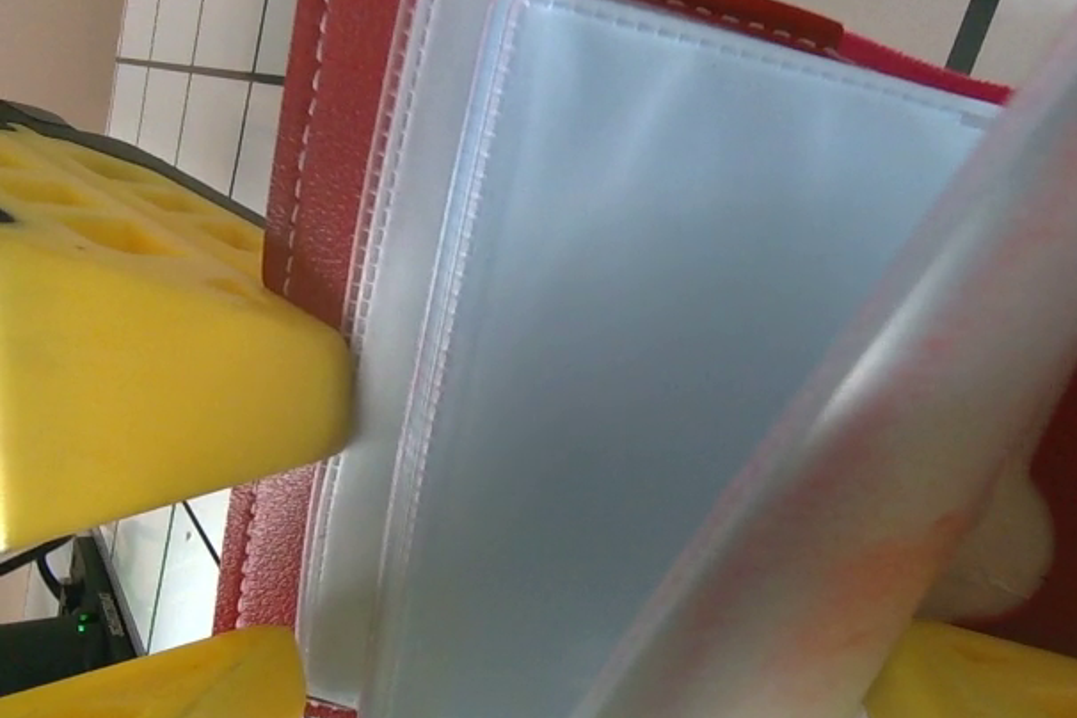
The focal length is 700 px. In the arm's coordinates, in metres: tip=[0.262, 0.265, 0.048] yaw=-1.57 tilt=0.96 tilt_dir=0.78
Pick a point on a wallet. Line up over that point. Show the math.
Wallet: at (590, 210)
Going straight down, the gripper lands at: (583, 659)
Gap right in the picture ~ 0.022 m
Gap up in the picture ~ 0.050 m
Picture right, in the arm's axes = (cos(yaw), sin(yaw)) = (cos(-1.57), sin(-1.57)) = (0.001, -1.000)
Picture up, in the arm's axes = (-sin(yaw), cos(yaw)) = (1.000, 0.001)
Move = gap right * picture right + gap up * picture up = 0.022 * (0.001, -1.000) + 0.050 * (1.000, 0.001) = (0.050, -0.022) m
Goal = tip + move = (0.262, 0.265) + (0.050, -0.022) = (0.312, 0.243) m
Distance to move = sqrt(0.050**2 + (-0.022)**2) = 0.055 m
Already lined up (within 0.02 m)? 0.055 >= 0.02, so no
